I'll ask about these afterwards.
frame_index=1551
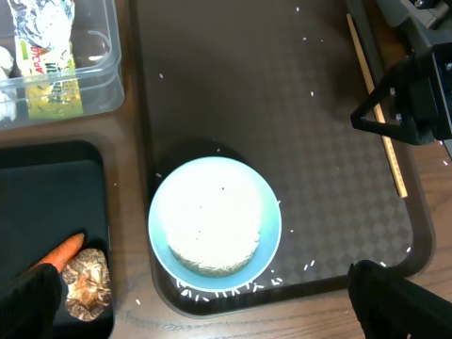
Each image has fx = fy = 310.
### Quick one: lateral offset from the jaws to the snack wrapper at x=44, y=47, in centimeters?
left: 15.9 cm

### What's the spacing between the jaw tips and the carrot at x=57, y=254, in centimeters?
23.4 cm

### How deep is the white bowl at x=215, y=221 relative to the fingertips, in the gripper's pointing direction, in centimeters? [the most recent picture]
18.4 cm

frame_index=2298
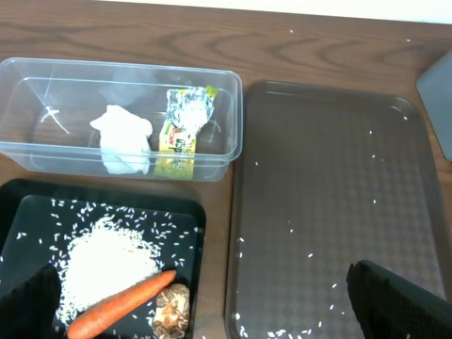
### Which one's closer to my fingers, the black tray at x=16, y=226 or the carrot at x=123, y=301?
the carrot

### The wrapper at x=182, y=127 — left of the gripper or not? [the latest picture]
yes

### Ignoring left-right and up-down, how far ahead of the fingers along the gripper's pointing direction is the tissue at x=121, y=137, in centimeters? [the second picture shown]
35.1 cm

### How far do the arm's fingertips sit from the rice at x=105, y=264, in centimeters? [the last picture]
33.2 cm

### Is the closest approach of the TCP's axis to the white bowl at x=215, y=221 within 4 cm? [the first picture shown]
no

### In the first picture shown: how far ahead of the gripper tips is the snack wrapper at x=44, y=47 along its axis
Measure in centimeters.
25.2 cm

